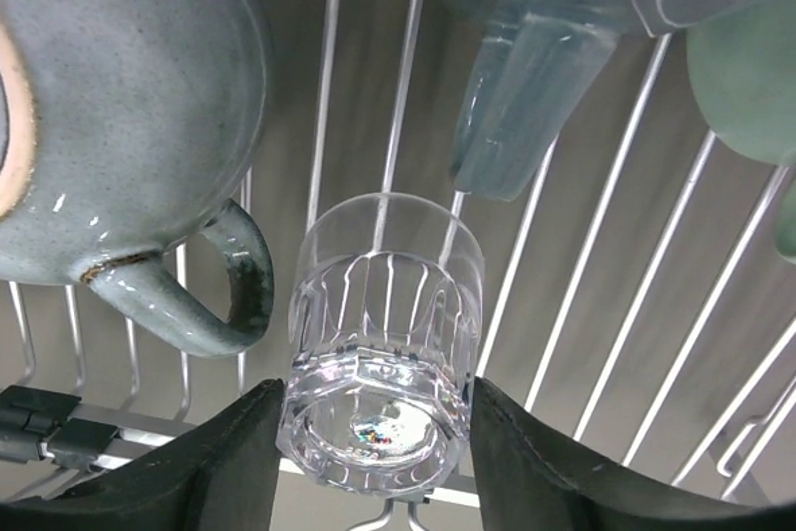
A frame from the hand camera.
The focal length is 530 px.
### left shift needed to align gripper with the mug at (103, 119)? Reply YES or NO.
YES

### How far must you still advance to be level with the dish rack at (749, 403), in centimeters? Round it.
About 5 centimeters, forward only.

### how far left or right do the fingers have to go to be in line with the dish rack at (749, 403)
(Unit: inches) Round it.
Looks like 7 inches to the right.

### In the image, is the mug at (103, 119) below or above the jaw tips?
The mug at (103, 119) appears above the jaw tips in the image.

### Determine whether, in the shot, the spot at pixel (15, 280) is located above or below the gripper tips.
The spot at pixel (15, 280) appears above the gripper tips in the shot.

